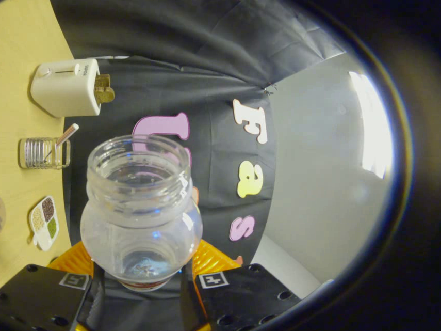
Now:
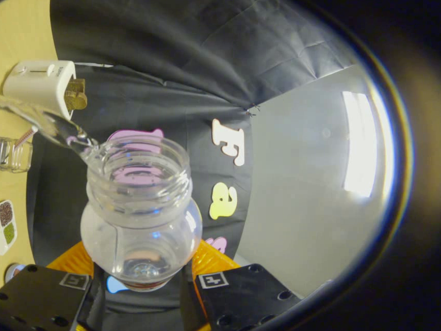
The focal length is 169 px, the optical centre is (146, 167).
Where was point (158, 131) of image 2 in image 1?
[181, 115]
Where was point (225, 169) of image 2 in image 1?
[250, 147]
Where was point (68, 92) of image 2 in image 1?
[96, 88]
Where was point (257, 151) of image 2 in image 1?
[278, 128]
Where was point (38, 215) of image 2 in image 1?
[76, 206]
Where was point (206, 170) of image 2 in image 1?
[232, 149]
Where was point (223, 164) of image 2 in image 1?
[247, 143]
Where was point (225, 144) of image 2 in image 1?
[247, 123]
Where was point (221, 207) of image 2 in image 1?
[248, 185]
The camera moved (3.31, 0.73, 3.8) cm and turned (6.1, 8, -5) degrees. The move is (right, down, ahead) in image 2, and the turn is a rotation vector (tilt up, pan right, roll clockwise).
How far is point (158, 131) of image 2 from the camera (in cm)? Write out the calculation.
In image 1: (181, 115)
Lens distortion: too large to triangulate
Depth ~ 89.0 cm
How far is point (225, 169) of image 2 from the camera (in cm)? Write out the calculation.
In image 1: (250, 147)
Lens distortion: too large to triangulate
Depth ~ 101.7 cm
